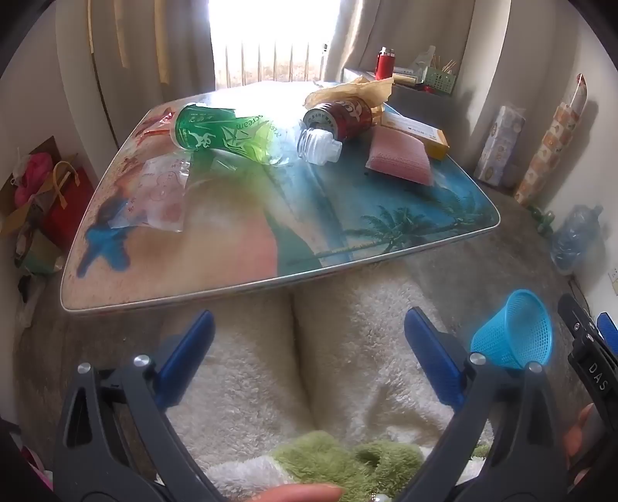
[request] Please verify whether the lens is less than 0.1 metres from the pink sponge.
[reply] no
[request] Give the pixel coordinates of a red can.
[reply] 340,116
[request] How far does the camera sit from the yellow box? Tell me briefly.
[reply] About 0.314 metres from the camera.
